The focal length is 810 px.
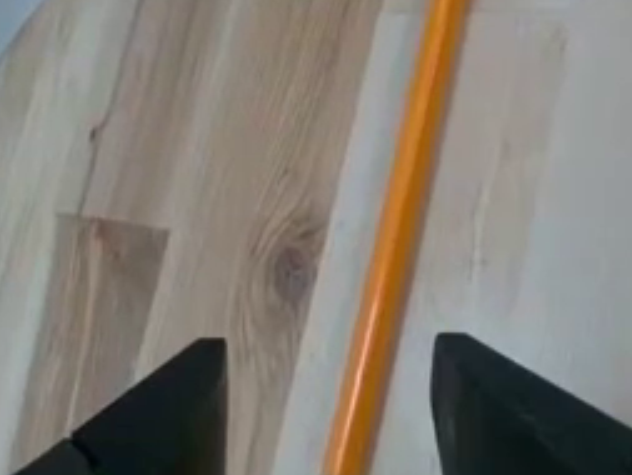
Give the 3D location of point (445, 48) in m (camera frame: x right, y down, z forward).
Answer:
(0.028, -0.041, 0.180)

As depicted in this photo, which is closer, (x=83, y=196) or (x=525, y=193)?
(x=525, y=193)

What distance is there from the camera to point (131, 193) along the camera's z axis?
212 millimetres

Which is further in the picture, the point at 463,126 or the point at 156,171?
the point at 156,171

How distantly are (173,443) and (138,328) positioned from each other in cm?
13.1

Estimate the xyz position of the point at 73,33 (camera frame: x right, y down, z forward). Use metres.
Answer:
(-0.073, -0.061, 0.237)

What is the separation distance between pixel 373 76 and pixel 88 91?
0.09 meters

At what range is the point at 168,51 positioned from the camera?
0.22 meters

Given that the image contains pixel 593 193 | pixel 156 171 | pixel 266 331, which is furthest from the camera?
pixel 156 171

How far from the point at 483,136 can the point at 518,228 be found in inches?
0.86

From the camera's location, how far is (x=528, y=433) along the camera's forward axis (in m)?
0.08

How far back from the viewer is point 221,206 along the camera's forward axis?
19.9 cm

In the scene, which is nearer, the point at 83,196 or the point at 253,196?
the point at 253,196

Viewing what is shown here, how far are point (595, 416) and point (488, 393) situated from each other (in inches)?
0.42

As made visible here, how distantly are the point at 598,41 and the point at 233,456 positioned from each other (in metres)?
0.12

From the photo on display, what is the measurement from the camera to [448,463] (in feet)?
0.33

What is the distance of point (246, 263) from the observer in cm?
19.2

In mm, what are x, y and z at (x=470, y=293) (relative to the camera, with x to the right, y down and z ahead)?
(31, 11, 166)

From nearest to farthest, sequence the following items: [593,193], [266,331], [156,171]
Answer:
[593,193] → [266,331] → [156,171]

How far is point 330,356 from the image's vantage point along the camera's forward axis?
177 millimetres

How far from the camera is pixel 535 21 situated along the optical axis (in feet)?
0.57

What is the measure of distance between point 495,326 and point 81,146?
0.13 metres

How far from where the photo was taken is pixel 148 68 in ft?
0.72
